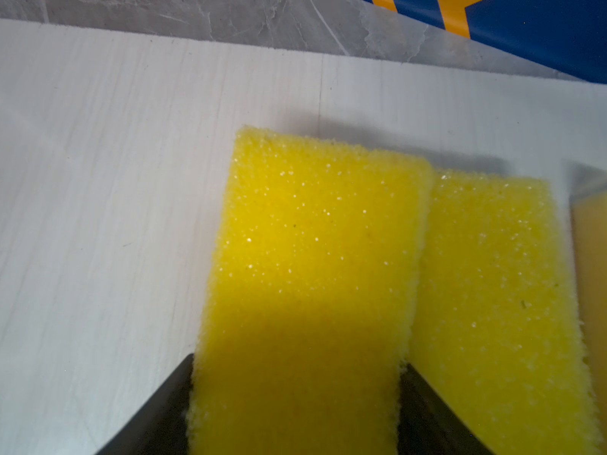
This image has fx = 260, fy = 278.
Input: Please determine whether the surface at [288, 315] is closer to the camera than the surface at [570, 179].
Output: yes
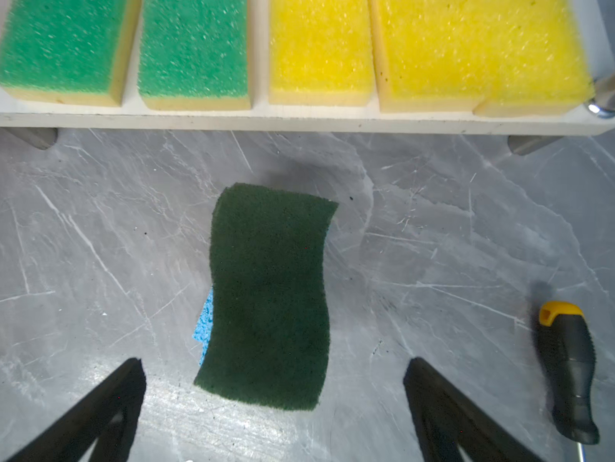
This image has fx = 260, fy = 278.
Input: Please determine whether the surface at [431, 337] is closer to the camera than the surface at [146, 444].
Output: no
